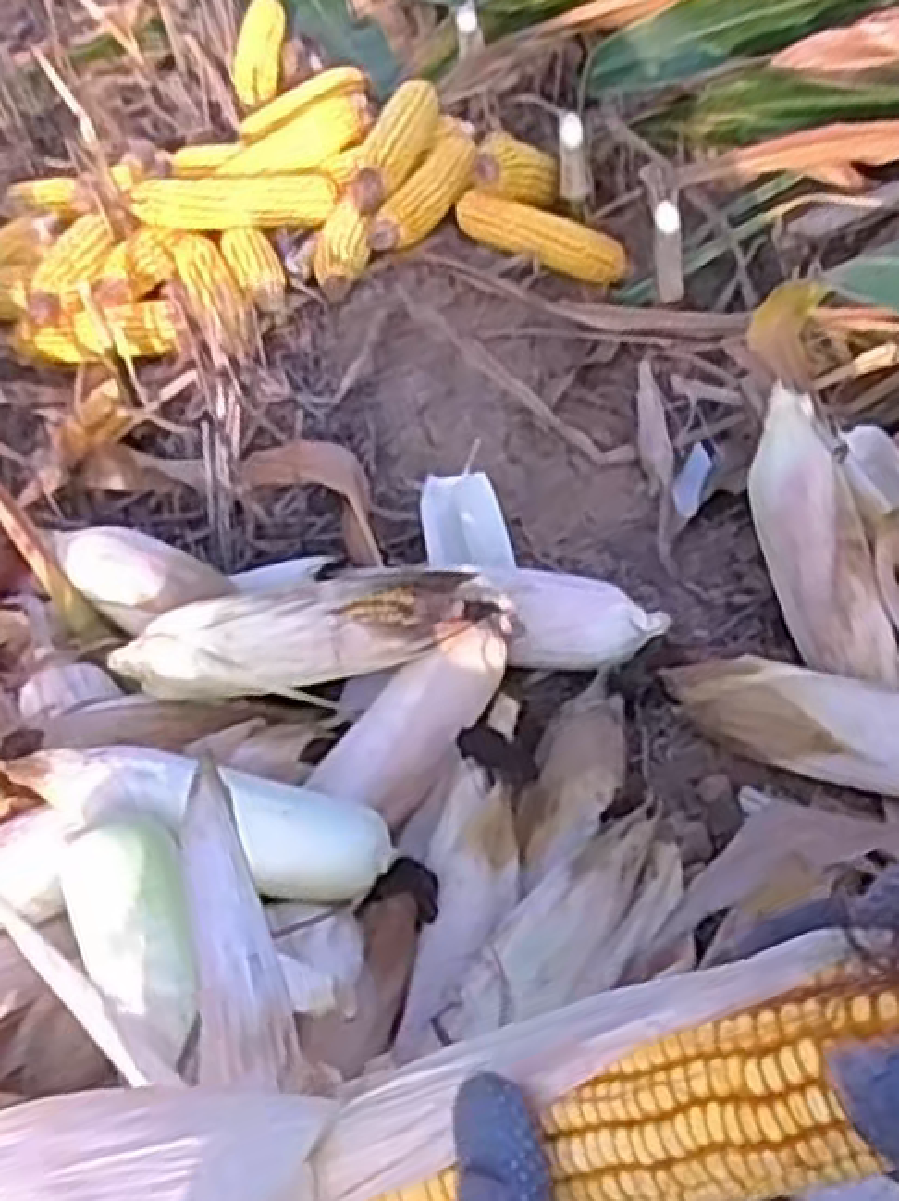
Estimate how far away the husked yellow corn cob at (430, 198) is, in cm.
137.8
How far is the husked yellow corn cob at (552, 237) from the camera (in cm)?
137.8
